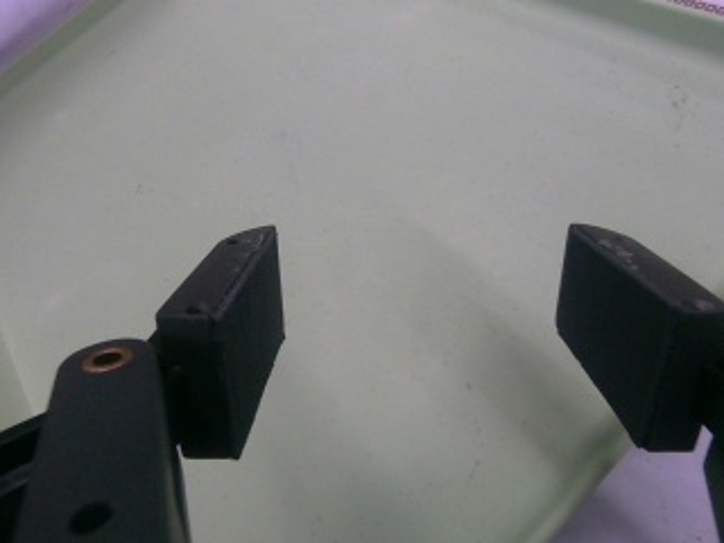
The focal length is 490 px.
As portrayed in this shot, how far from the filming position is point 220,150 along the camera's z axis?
22.3 cm

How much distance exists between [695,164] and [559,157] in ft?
0.130

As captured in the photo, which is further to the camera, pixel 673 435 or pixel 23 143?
pixel 23 143

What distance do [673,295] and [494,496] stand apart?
0.072 meters

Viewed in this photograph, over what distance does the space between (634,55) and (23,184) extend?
0.290m

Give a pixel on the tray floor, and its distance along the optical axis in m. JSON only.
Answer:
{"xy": [417, 136], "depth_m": 0.187}

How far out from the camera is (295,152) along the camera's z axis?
0.205 meters

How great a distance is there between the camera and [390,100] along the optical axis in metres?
0.201

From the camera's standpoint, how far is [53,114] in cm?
28.7

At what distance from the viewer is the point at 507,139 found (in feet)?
0.565

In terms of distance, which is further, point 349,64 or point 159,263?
point 349,64

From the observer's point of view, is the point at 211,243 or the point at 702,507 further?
the point at 211,243

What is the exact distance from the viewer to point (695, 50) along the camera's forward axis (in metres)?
0.158

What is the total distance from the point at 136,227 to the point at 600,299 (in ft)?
0.629

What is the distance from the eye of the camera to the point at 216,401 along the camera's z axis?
0.246 feet

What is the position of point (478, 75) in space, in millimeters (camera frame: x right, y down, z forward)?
(46, -77, 191)

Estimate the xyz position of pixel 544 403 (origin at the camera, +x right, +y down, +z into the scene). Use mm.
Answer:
(48, 35, 127)

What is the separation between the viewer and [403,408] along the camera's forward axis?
139 mm
